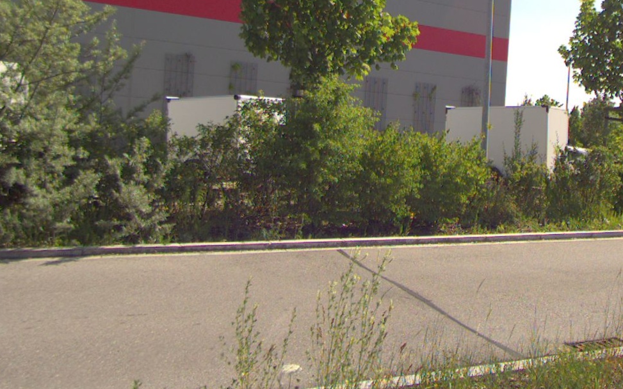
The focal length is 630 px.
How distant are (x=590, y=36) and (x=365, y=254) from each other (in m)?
8.30

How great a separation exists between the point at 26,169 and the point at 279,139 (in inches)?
120

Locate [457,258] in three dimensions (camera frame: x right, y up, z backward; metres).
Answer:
(1.69, -0.72, -7.22)

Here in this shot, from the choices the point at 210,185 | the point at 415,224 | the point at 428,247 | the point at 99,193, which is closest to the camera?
the point at 428,247

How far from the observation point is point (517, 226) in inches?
365

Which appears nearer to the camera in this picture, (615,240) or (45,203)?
(45,203)

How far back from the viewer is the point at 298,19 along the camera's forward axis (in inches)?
377

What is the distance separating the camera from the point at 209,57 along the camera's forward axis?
23644mm

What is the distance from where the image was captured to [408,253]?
7.48 meters

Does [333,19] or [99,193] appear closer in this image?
[99,193]

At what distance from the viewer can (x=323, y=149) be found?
8.83 metres

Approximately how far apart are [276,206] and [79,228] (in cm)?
276

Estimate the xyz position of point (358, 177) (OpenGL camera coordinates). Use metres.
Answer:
(0.68, 0.24, -8.96)

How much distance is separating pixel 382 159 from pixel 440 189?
1127 mm

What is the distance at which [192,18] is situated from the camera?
76.3 ft

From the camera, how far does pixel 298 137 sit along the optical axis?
31.1 ft

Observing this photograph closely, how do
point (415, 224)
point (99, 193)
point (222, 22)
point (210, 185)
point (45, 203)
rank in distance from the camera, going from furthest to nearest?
1. point (222, 22)
2. point (210, 185)
3. point (415, 224)
4. point (99, 193)
5. point (45, 203)

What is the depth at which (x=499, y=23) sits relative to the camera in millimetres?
28309

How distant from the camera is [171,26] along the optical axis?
23.0m

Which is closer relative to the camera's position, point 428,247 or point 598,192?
point 428,247

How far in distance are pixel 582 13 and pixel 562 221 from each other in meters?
5.32

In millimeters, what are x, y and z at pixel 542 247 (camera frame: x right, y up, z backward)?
(2947, -662, -7844)

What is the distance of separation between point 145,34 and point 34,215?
16.8 m
